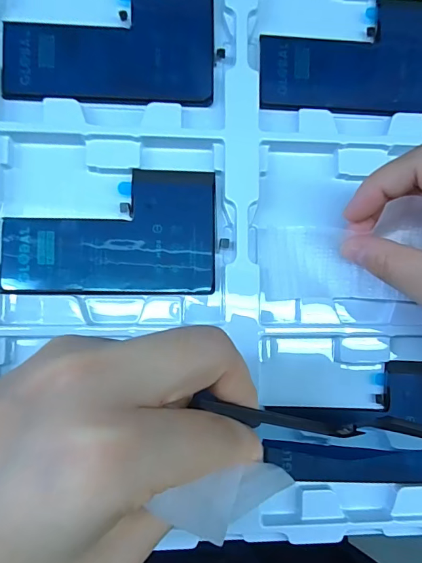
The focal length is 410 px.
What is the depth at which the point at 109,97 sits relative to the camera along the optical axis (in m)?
0.229

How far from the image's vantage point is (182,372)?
4.85 inches

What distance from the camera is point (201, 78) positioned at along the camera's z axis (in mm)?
233

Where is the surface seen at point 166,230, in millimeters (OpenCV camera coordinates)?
(-24, -26, 222)

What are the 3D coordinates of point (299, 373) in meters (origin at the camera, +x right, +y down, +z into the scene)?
(0.049, 0.051, 0.222)

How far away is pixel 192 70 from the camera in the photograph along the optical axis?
233mm

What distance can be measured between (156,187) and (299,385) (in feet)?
0.436

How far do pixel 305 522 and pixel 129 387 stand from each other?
0.153m

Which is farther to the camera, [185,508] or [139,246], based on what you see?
[139,246]

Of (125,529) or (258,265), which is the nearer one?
(125,529)

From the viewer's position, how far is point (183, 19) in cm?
23.7

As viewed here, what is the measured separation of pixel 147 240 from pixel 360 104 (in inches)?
5.50

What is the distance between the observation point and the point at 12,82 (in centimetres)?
22.7

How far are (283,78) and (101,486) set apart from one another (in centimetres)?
22.1

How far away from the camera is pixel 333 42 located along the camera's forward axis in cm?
24.0

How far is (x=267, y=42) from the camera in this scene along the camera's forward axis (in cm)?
23.8

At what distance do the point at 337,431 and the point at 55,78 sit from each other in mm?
223

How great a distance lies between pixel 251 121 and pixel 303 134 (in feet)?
0.097

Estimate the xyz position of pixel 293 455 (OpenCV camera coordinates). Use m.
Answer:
(0.044, 0.093, 0.210)

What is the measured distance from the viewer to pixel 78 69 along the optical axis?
23.1cm

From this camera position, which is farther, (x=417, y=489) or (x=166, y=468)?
(x=417, y=489)

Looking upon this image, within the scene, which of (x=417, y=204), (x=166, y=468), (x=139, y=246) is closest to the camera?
(x=166, y=468)

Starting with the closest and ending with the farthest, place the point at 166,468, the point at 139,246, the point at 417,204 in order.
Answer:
the point at 166,468 → the point at 417,204 → the point at 139,246
